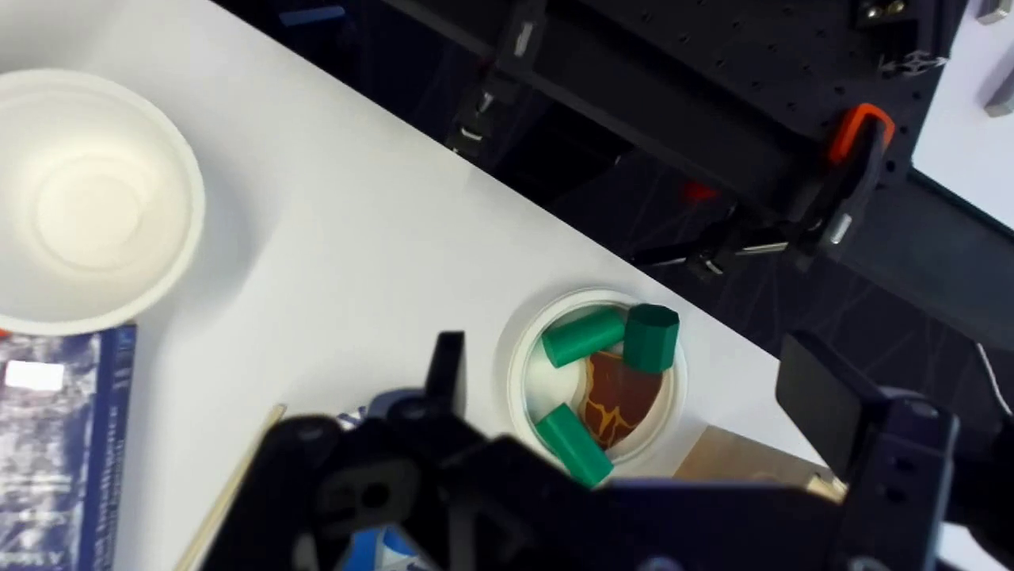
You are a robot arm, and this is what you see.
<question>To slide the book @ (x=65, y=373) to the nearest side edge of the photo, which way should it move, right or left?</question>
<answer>left</answer>
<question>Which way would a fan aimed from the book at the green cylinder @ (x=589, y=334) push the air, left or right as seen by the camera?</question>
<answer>right</answer>
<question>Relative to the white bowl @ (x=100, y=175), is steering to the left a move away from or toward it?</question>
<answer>toward</answer>
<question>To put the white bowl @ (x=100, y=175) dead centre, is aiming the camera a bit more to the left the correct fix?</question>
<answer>yes</answer>
